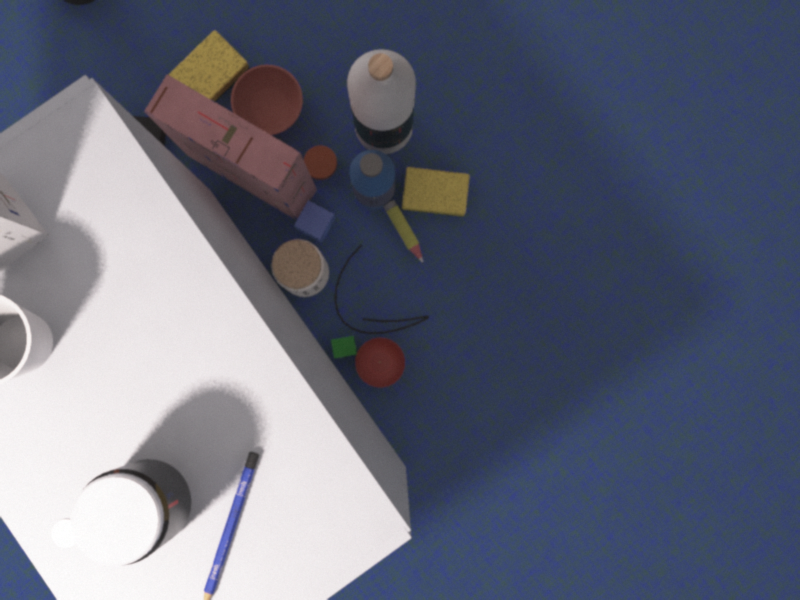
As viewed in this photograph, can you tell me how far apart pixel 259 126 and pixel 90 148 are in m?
0.618

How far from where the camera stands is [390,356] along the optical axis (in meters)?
1.483

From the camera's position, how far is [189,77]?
154.4 cm

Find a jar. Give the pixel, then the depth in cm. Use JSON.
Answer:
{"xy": [130, 512], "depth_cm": 82.0}

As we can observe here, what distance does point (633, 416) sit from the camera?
1542 millimetres

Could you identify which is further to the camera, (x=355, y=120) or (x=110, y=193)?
(x=355, y=120)

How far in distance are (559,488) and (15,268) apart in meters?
0.884

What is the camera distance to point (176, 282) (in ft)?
3.112

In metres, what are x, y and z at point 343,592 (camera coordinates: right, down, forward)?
(-0.083, 0.429, 1.524)

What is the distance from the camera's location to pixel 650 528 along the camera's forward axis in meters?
1.531

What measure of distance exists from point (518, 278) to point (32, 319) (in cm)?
83.3

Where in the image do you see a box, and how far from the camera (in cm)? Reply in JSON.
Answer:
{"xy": [232, 147], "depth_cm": 129.2}

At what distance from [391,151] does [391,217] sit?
0.100 meters

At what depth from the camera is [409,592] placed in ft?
5.001

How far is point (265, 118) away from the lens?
5.138 ft

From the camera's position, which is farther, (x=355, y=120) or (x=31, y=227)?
(x=355, y=120)

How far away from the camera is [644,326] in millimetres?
1551

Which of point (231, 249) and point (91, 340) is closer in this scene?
point (91, 340)

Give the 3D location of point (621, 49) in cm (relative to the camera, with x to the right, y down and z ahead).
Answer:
(33.6, -38.0, 157.8)
